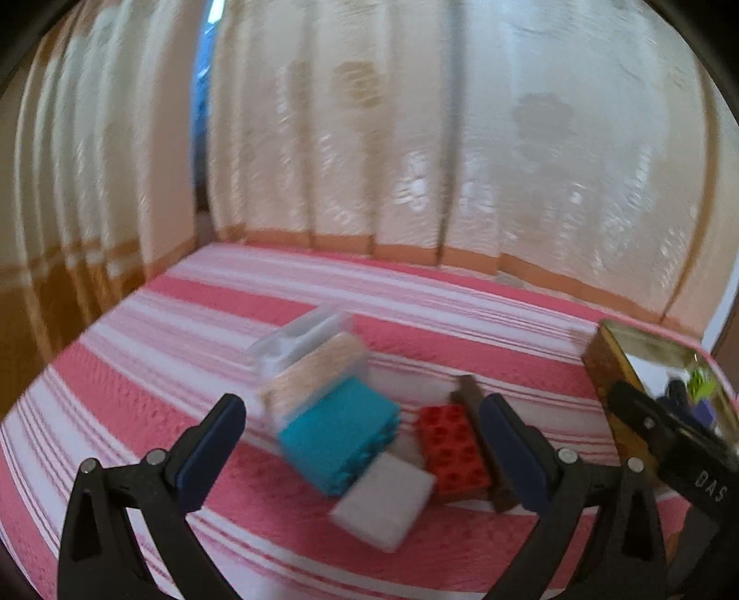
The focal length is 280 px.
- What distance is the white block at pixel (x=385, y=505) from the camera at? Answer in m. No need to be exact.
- 0.12 meters.
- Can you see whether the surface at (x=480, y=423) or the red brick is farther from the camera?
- The red brick.
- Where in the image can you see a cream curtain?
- (x=415, y=138)
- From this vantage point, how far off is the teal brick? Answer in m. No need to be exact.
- 0.14 meters.
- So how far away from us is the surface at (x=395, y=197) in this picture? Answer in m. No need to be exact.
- 0.36 meters.
